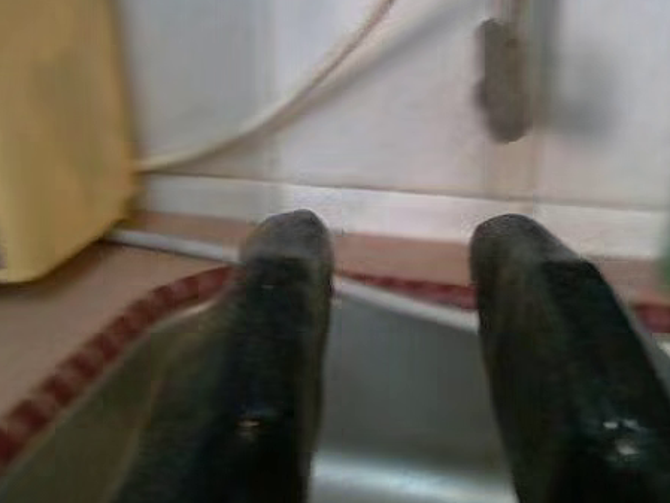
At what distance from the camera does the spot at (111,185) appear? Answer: ~419 mm
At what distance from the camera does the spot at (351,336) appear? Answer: ~380 mm
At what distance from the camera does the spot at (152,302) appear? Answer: ~368 mm
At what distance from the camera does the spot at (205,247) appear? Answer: ~415 mm
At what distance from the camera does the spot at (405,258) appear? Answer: ~411 mm
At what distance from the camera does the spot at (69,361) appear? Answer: ~313 mm
